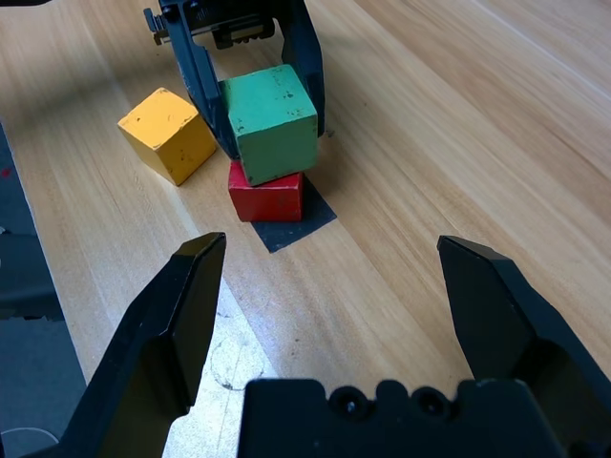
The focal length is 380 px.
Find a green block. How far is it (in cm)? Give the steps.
Position in the image: (272, 112)
Endpoints: (259, 71), (289, 173)
Size in pixels = √((289 − 259)² + (173 − 71)²) = 106 px
Real size ≈ 5.7 cm
Depth = focal length × real size / size in pixels = 380 × 5.7 / 106 = 20.4 cm
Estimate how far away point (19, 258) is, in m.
0.379
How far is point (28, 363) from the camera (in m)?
0.975
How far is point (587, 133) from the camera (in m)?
0.251
